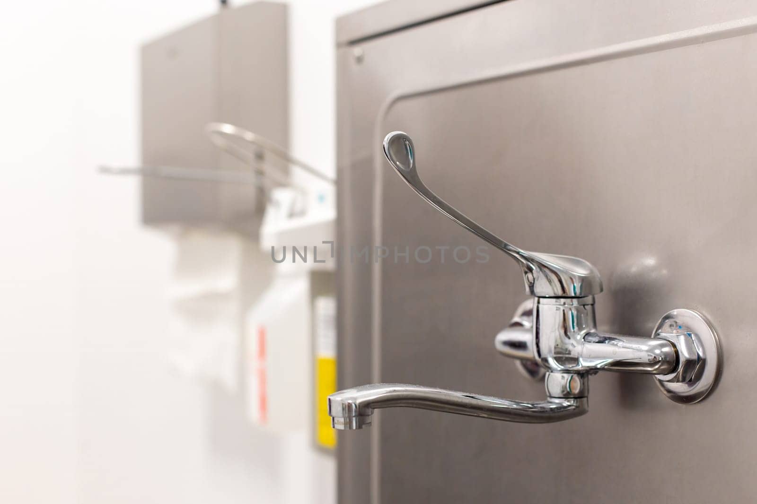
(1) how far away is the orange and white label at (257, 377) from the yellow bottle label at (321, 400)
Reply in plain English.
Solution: Measured in 3D, the distance from the yellow bottle label at (321, 400) to the orange and white label at (257, 377) is 0.080m.
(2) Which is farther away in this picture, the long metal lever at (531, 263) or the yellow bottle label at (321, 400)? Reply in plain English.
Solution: Depth comparison of the long metal lever at (531, 263) and the yellow bottle label at (321, 400): the farther is the yellow bottle label.
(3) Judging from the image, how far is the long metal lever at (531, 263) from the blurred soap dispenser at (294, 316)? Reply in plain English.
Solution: The distance of the long metal lever at (531, 263) from the blurred soap dispenser at (294, 316) is about 0.469m.
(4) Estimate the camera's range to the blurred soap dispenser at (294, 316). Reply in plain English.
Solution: In this image, the depth of the blurred soap dispenser at (294, 316) is roughly 1.166m.
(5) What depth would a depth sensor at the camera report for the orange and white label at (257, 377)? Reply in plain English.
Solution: In camera coordinates, the orange and white label at (257, 377) has a depth of 1.188m.
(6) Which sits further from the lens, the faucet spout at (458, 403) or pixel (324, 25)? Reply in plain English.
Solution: Out of pixel (324, 25) and the faucet spout at (458, 403), the one further from the camera is pixel (324, 25).
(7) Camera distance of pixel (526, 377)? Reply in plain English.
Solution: Seen from the camera, pixel (526, 377) lies at a depth of 0.830m.
